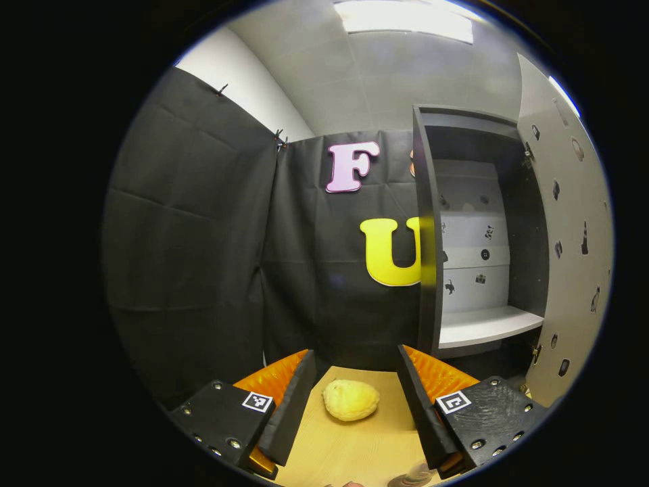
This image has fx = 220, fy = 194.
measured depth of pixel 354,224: 91 centimetres.
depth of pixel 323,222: 97 centimetres.
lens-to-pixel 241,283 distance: 94 centimetres.
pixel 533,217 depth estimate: 40 centimetres.
